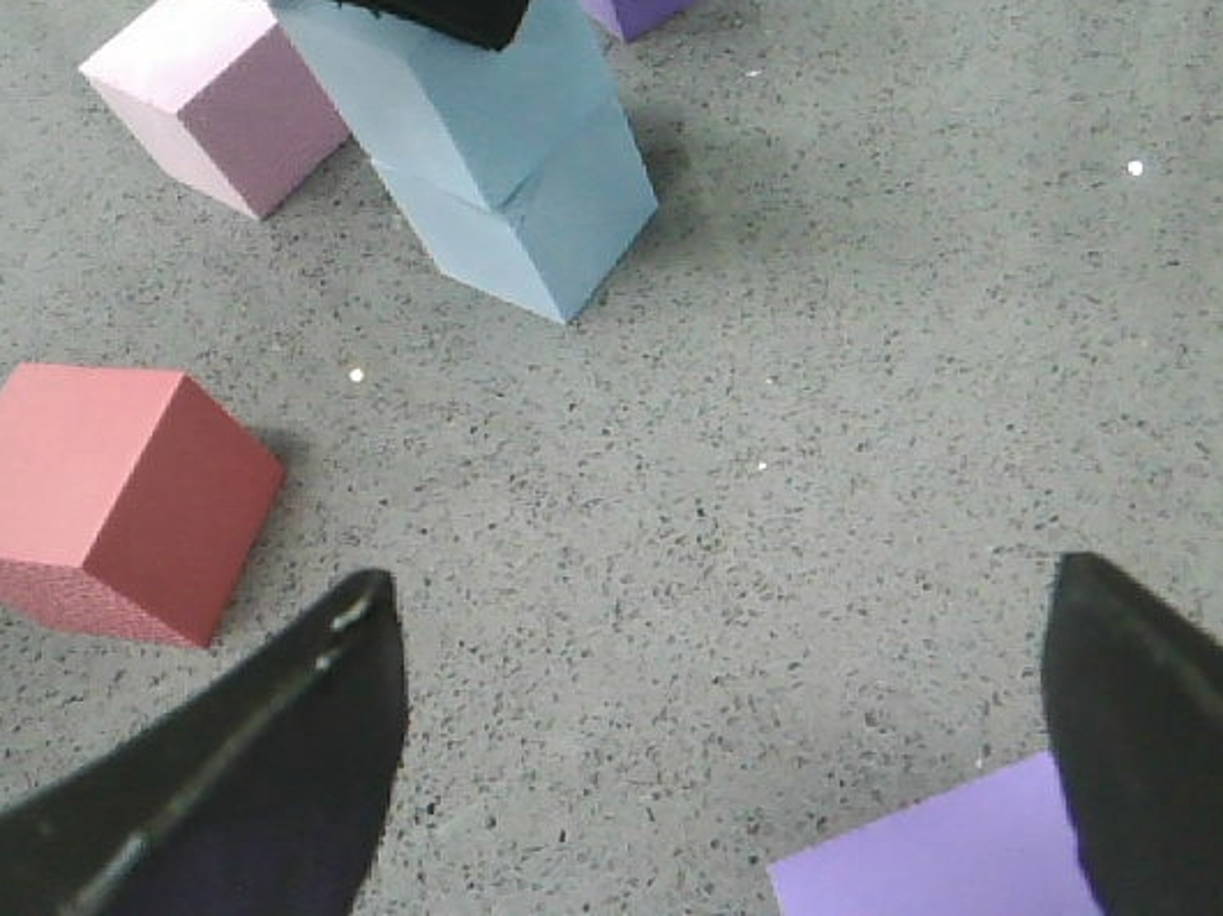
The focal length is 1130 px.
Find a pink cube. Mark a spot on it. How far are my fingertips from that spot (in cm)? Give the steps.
Where the fingertips would meet: at (751, 647), depth: about 11.7 cm
Pink cube: at (132, 490), depth: about 31.4 cm
Ahead = object depth - fingertip depth = 31.4 - 11.7 = 19.7 cm
Right of the fingertips: about -16.4 cm
Down from the fingertips: about 1.0 cm
Straight-line distance = sqrt(ahead^2 + right^2 + down^2) = sqrt(19.7^2 + (-16.4)^2 + 1.0^2) = 25.7 cm
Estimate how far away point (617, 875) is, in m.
0.29
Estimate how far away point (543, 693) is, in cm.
31.8
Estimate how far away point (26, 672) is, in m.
0.35
